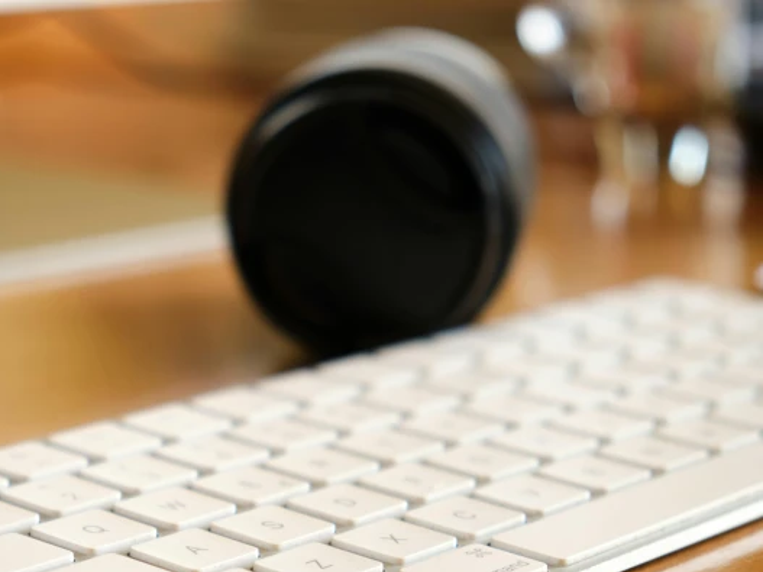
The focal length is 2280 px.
The width of the black camera lens at (381, 191) is 7.4 cm.
